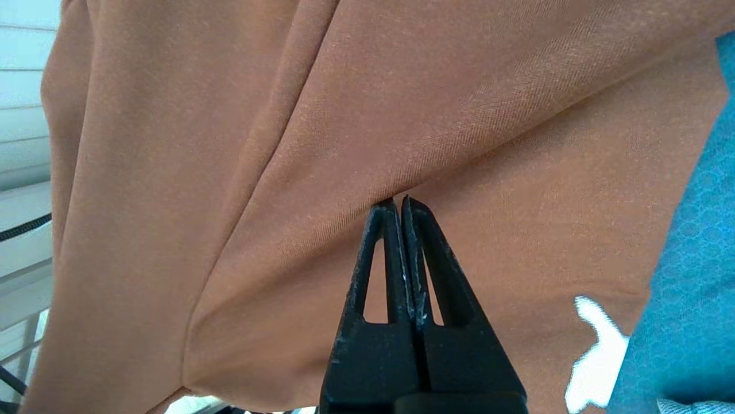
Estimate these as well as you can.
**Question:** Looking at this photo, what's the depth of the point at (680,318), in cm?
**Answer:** Approx. 18 cm.

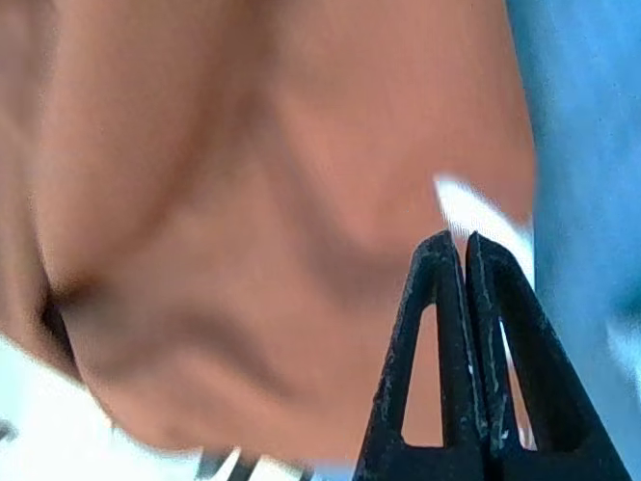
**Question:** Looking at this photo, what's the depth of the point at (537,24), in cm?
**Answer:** Approx. 17 cm.

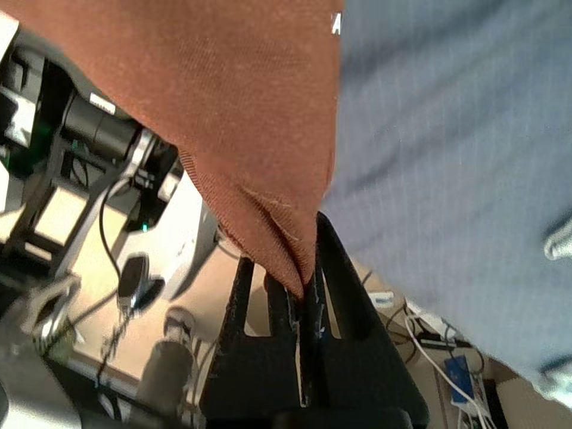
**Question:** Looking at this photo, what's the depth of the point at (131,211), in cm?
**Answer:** Approx. 81 cm.

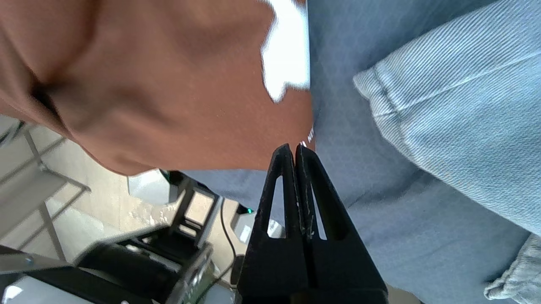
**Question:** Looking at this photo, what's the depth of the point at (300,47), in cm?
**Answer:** Approx. 15 cm.

